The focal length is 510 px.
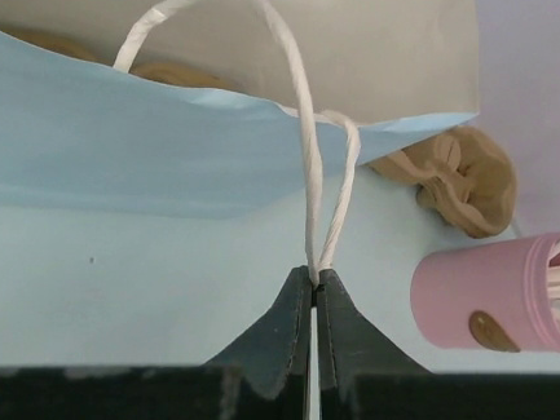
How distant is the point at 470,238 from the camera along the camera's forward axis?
57.0 cm

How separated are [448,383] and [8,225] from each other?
1.230 ft

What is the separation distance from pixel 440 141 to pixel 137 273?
0.307 meters

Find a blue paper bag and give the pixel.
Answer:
(93, 128)

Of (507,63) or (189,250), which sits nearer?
(189,250)

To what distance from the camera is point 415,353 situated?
1.645 ft

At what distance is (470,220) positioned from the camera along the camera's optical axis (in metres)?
0.493

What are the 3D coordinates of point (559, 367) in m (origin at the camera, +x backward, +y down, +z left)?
(-0.610, 0.201, -0.355)

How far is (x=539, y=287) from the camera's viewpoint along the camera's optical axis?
1.278 ft

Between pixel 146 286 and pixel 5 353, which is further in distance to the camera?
pixel 146 286

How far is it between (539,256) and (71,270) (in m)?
0.364

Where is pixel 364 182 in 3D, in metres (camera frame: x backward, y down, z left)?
(-0.512, -0.028, -0.086)

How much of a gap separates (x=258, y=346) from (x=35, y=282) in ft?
1.022

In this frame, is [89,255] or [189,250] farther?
[189,250]

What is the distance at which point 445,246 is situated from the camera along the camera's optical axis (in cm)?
55.2

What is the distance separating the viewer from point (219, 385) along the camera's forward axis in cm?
3.5

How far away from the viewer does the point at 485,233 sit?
0.502 meters

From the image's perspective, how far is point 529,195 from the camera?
0.617 m
